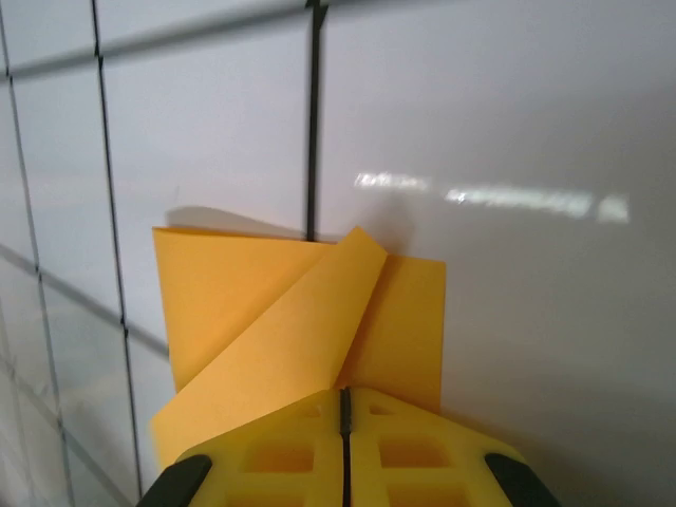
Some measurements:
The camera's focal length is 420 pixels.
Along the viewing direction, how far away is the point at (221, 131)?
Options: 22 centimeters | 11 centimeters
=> 11 centimeters
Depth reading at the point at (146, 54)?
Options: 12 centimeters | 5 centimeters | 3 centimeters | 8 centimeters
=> 12 centimeters
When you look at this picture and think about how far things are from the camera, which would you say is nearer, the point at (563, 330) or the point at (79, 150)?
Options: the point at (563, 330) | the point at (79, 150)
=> the point at (563, 330)
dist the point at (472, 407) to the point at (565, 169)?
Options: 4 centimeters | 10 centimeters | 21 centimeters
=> 4 centimeters
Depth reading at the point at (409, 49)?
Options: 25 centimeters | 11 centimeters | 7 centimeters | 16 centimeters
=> 7 centimeters
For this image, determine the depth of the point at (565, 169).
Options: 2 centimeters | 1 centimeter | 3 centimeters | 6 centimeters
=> 6 centimeters
